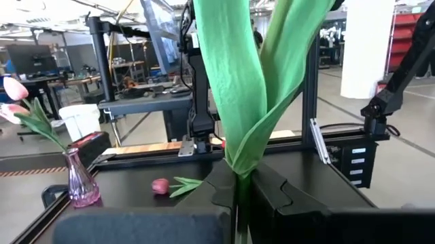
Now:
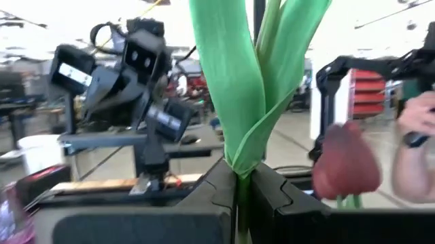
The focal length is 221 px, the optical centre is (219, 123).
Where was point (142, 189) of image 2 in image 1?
[189, 152]
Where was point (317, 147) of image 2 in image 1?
[373, 103]
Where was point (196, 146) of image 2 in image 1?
hidden
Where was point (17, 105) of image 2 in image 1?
[49, 77]
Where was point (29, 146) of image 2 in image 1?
[67, 116]
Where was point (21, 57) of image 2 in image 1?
[44, 30]
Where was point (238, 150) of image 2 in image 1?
moved
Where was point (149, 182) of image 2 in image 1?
[195, 145]
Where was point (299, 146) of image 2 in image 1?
[328, 104]
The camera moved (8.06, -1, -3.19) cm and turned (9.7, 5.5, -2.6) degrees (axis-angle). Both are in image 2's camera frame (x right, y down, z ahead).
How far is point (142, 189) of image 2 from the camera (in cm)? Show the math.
In image 1: (189, 152)
Lens distortion: small
With the camera's turn undone = (189, 152) rotated by (-9.7, -5.5, 2.6) degrees = (163, 190)
Parallax in x = 163 - 142 = 21 px
Pixels from centre = 163 - 219 = -56 px
Depth = (focal length * move right - pixels from centre * move ahead) / parallax = (221 * 8.06 - (-56) * (-3.19)) / 21 = (1781.26 - 178.64) / 21 = 1602.62 / 21 = 76.3 cm
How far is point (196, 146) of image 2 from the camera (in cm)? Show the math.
In image 1: hidden, so can't triangulate
Estimated depth ~ 113.7 cm
